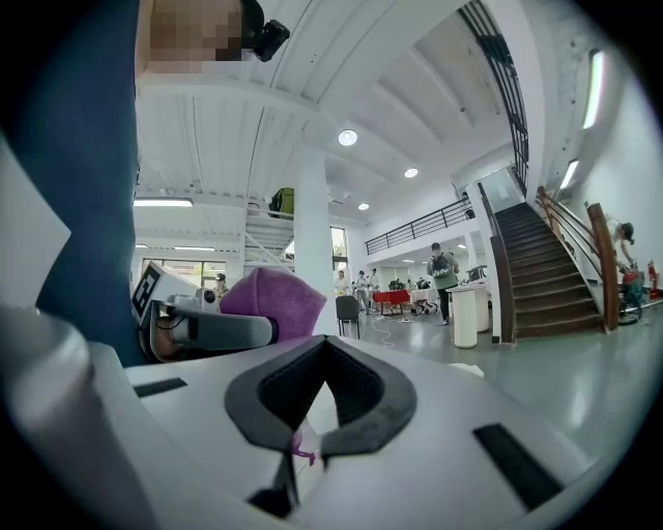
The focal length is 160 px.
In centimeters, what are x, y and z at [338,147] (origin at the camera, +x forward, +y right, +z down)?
(460.6, 27.5, -386.1)

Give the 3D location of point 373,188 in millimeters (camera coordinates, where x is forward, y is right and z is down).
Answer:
(6682, 1988, -3348)

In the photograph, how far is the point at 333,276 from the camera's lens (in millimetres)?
1245

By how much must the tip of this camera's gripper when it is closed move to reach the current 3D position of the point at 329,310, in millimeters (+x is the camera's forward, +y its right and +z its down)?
(1071, 6, 320)

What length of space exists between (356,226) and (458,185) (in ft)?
17.644

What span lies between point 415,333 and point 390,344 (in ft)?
2.095

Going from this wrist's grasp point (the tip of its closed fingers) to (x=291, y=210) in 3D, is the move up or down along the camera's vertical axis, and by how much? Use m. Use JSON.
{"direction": "up", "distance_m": 0.534}

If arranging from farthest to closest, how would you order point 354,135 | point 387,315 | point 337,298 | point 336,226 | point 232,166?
point 336,226
point 387,315
point 354,135
point 337,298
point 232,166

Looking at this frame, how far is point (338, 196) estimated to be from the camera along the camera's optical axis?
271.12 inches

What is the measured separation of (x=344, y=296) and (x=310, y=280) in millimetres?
1682

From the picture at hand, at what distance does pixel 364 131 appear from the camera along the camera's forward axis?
402.3 cm

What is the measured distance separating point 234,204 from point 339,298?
97.75 inches

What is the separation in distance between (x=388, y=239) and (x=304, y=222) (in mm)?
6963

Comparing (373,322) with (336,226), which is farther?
(336,226)

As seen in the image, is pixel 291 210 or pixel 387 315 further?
pixel 387 315

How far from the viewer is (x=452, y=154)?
441.5 cm

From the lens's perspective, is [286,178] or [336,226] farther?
[336,226]

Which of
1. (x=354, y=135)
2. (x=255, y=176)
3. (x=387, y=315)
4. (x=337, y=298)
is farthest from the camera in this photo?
(x=387, y=315)

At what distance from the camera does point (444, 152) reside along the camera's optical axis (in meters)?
4.560

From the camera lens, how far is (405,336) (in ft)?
7.752

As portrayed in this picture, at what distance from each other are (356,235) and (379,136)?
515.2cm

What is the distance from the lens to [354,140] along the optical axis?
371.6 centimetres

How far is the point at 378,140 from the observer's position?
170.35 inches

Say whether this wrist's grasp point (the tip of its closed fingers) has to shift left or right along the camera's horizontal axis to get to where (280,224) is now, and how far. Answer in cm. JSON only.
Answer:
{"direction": "left", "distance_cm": 49.7}

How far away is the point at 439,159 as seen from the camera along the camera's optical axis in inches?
191.72

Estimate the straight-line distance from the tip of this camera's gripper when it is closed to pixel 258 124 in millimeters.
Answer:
2048

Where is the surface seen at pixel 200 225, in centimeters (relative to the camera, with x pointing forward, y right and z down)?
(311.8, -314.2, -88.9)
